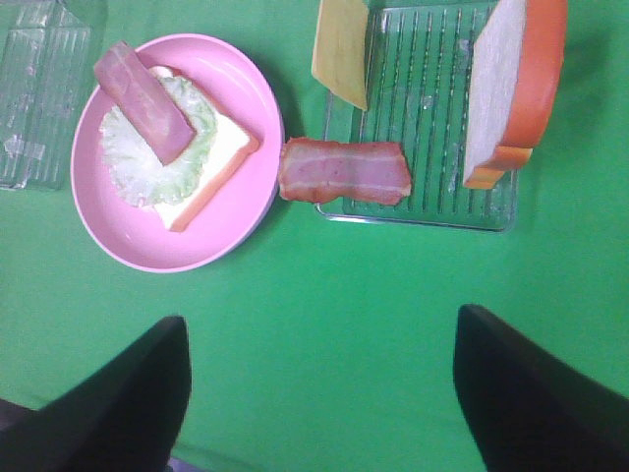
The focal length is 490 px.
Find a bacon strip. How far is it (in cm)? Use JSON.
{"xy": [319, 171], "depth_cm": 34.3}
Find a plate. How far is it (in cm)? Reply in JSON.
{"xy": [132, 235], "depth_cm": 44.0}
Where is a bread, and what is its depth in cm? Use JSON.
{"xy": [518, 48], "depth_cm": 23.9}
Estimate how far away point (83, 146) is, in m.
0.452
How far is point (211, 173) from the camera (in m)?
0.411
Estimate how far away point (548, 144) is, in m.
0.349
